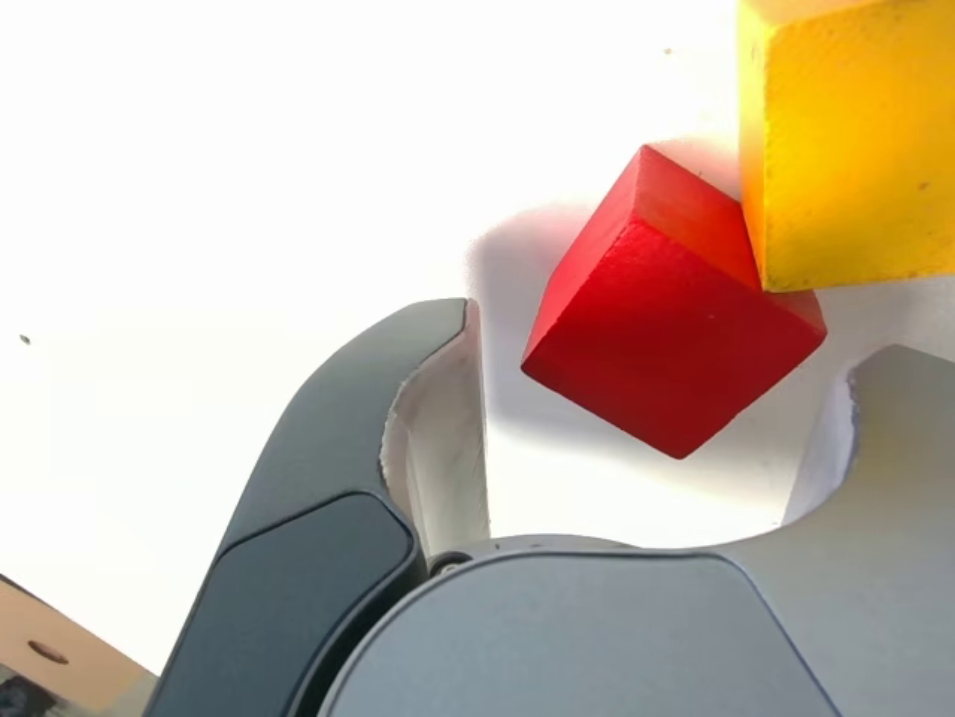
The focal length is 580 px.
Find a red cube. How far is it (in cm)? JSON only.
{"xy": [664, 336], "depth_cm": 10.4}
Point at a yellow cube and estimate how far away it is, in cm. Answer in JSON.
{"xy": [851, 142], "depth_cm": 8.1}
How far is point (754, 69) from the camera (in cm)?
8.8
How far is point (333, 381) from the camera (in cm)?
9.4
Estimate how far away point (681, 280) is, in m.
0.097
